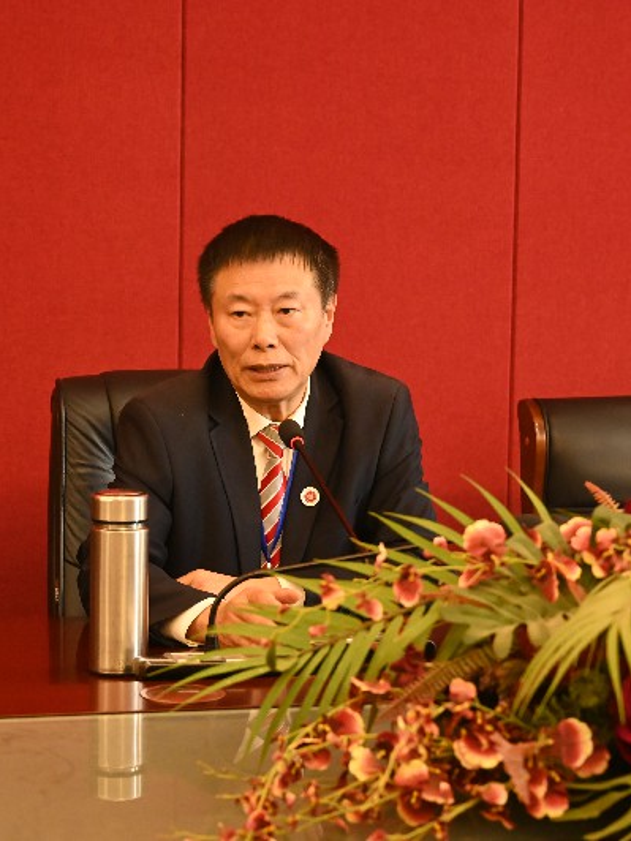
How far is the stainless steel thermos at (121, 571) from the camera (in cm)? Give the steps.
Edge pixels: (118, 489), (118, 677)
Real size parallel to the image plane ≈ 22.9 cm
Size in pixels = 677 - 489 = 188 px
Focal length ≈ 1760 px
Depth = focal length × real size / size in pixels = 1760 × 22.9 / 188 = 214.4 cm
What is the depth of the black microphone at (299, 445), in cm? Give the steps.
Edge pixels: (295, 420), (209, 650)
Real size parallel to the image plane ≈ 30.6 cm
Size in pixels = √((295 - 209)² + (650 - 420)²) = 246 px
Depth = focal length × real size / size in pixels = 1760 × 30.6 / 246 = 218.9 cm
